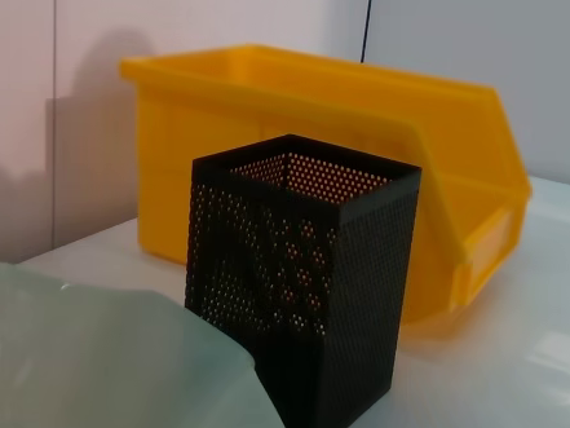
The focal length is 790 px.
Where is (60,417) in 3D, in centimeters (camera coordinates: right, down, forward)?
(-9.0, 8.2, 32.7)

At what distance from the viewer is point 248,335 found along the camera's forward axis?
32.8 cm

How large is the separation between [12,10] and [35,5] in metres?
0.02

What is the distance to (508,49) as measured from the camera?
2.432ft

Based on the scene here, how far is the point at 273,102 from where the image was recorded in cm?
40.8

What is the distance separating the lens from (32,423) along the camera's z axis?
0.33 metres

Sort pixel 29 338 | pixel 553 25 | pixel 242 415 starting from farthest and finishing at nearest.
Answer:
1. pixel 553 25
2. pixel 29 338
3. pixel 242 415

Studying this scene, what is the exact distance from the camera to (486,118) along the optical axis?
0.48 m

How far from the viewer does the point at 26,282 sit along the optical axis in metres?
0.35

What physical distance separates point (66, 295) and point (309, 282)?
114mm

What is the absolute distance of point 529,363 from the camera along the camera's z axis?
0.42 metres

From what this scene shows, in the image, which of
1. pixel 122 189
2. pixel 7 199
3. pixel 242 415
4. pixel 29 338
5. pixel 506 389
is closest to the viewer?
pixel 242 415

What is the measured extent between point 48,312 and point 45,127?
18.2 centimetres

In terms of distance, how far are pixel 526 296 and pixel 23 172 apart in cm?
32.1

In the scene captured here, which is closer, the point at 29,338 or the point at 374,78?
the point at 29,338

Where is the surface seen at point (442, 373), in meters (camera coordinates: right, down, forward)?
(0.080, 0.081, 0.401)

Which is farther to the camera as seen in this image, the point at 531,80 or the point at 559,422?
the point at 531,80

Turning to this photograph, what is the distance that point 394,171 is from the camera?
34.2 cm

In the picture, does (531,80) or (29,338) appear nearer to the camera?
(29,338)

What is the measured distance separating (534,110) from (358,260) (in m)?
0.49

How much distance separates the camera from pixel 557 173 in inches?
29.39

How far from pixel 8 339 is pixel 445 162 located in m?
0.28

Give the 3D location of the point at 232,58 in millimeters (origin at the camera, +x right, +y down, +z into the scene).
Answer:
(-36, -107, 541)
